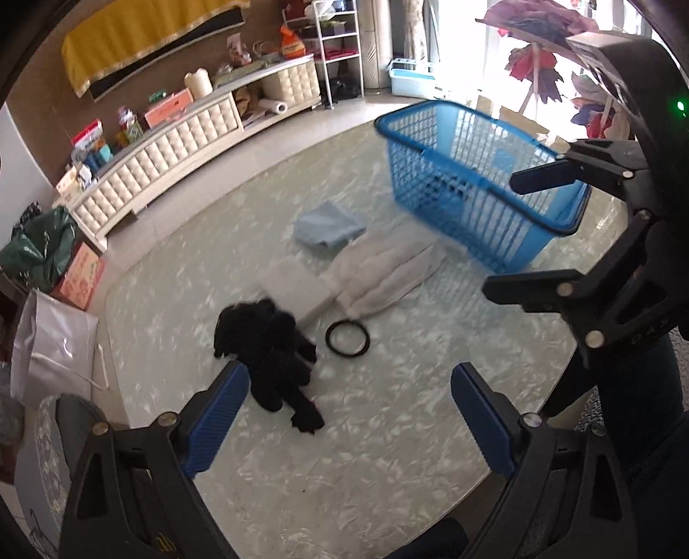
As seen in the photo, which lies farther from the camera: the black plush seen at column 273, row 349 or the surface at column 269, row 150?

It would be the surface at column 269, row 150.

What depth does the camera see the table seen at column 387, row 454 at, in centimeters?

I'd estimate 21.9cm.

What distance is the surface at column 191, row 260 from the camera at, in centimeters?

The surface at column 191, row 260 sits about 38.3cm away.

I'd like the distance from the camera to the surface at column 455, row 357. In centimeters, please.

Roughly 26.3cm.

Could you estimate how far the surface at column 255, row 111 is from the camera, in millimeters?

It's about 1412mm away.

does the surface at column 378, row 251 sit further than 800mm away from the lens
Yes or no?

No

